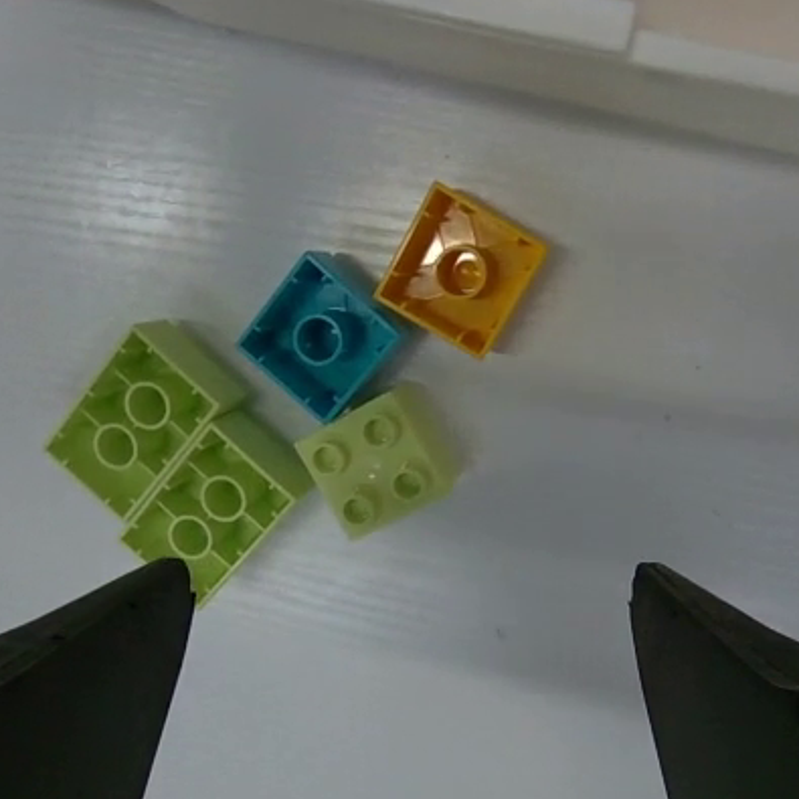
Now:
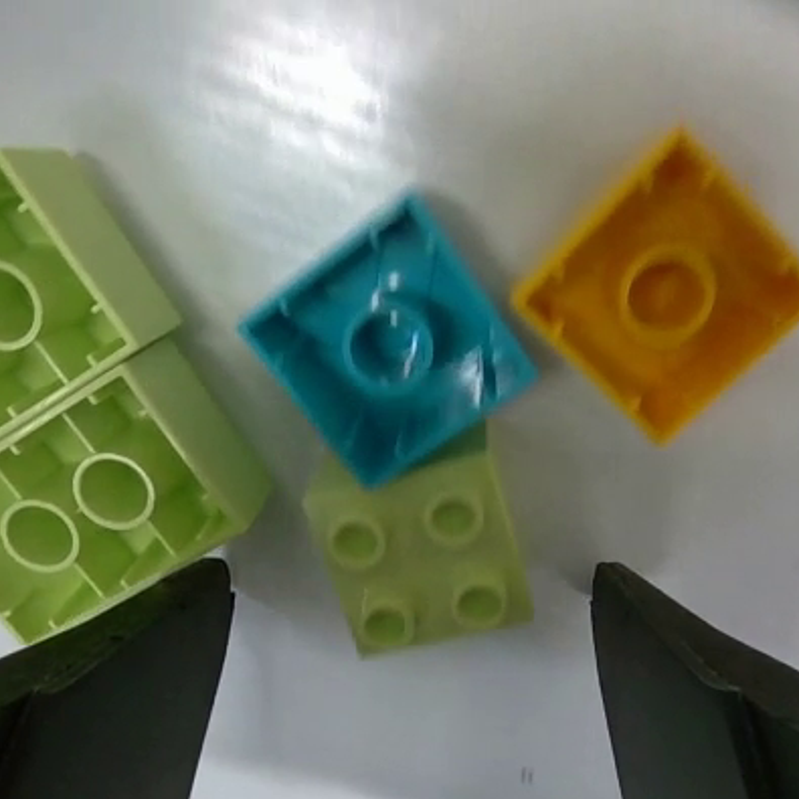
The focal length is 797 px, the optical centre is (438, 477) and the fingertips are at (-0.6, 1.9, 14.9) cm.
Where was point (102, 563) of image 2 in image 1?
[225, 545]
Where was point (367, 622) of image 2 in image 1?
[344, 511]
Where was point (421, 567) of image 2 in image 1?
[367, 467]
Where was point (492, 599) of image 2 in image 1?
[414, 479]
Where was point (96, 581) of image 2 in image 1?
[224, 558]
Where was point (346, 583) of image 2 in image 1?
[328, 489]
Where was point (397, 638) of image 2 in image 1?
[366, 520]
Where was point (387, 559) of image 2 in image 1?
[346, 467]
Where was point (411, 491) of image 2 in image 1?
[350, 420]
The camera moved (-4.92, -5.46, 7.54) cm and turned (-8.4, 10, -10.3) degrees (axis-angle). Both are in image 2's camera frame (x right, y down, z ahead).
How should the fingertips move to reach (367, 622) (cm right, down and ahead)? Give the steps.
In image 1: (344, 511)
Lens distortion: small
Corrected for the turn = (344, 511) rotated by (8.4, -10, 10.3) degrees = (204, 362)
Parallax in y = 362 - 622 = -260 px
Pixels from centre = 362 - 477 = -115 px
Depth = (focal length * move down - pixels from centre * move ahead) / parallax = (797 * (-5.46) - (-115) * 7.54) / (-260) = (-4351.62 - (-867.1)) / (-260) = -3484.52 / (-260) = 13.4 cm
Right of the camera = (x - centre x) * depth / focal length = (367 - 438) * 13.4 / 797 = -1.2 cm
Down from the camera = (y - centre y) * depth / focal length = (622 - 477) * 13.4 / 797 = 2.4 cm
Offset = (right, down, depth) - fingertips = (-1.2, 2.4, 13.4) - (-0.6, 1.9, 14.9) = (-0.6, 0.5, -1.5) cm
If I closed now, would that point be between the fingertips? yes
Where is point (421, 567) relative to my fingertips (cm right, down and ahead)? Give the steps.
In image 1: (367, 467)
Lens distortion: small
Corrected for the turn = (367, 467) rotated by (8.4, -10, 10.3) degrees = (235, 321)
Parallax in y = 321 - 567 = -246 px
Pixels from centre = 321 - 477 = -156 px
Depth = (focal length * move down - pixels from centre * move ahead) / parallax = (797 * (-5.46) - (-156) * 7.54) / (-246) = (-4351.62 - (-1176.24)) / (-246) = -3175.38 / (-246) = 12.9 cm
Right of the camera = (x - centre x) * depth / focal length = (421 - 438) * 12.9 / 797 = -0.3 cm
Down from the camera = (y - centre y) * depth / focal length = (567 - 477) * 12.9 / 797 = 1.5 cm
Offset = (right, down, depth) - fingertips = (-0.3, 1.5, 12.9) - (-0.6, 1.9, 14.9) = (0.3, -0.4, -2.0) cm
If I closed now, would that point be between the fingertips? no
